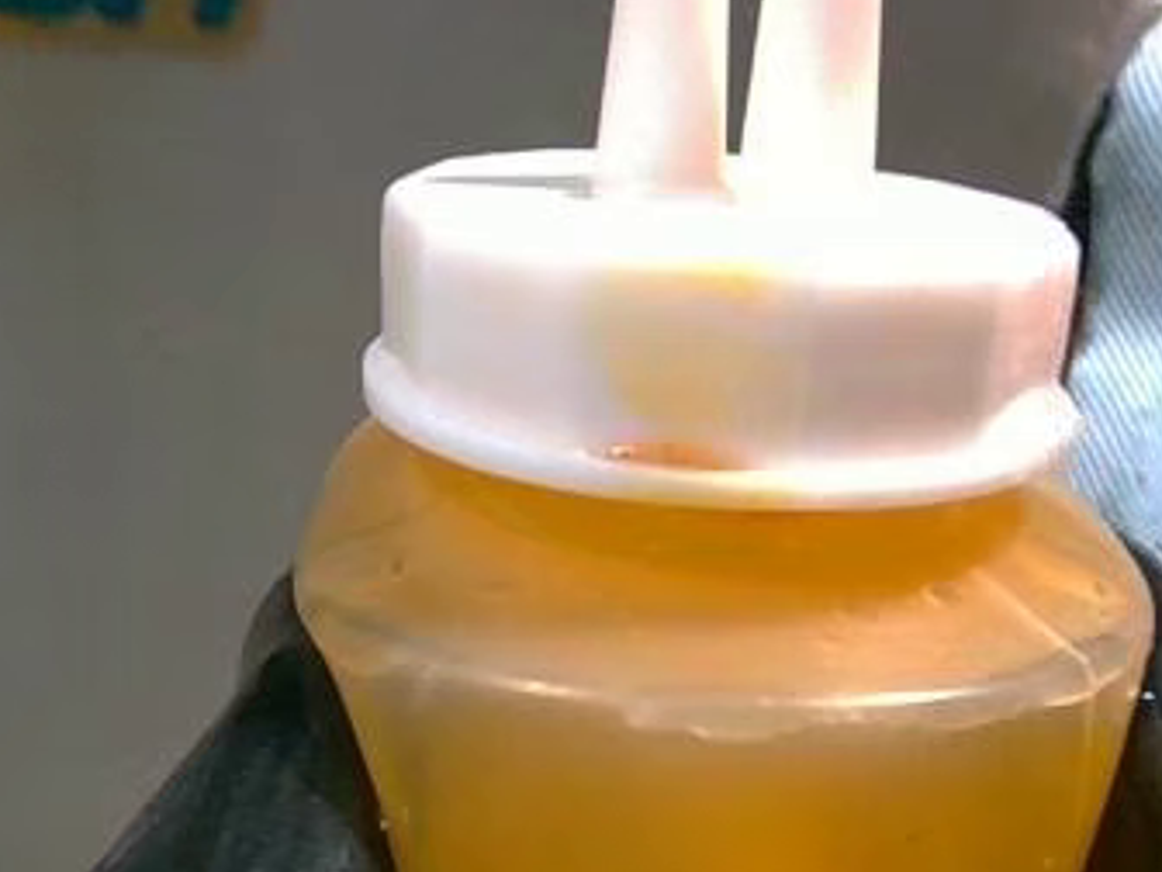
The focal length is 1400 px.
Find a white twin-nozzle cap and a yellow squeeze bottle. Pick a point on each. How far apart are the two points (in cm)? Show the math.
White twin-nozzle cap: pixel (790, 327), depth: about 5.9 cm
Yellow squeeze bottle: pixel (734, 655), depth: about 6.0 cm
Gap in the image plane: about 1.4 cm
Depth gap = 6.0 - 5.9 = 0.1 cm
Straight-line distance = sqrt(gap in the image plane^2 + depth gap^2) = sqrt(1.4^2 + 0.1^2) = 1.4 cm
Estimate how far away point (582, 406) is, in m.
0.061
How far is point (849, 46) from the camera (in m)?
0.068
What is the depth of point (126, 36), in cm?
24.6
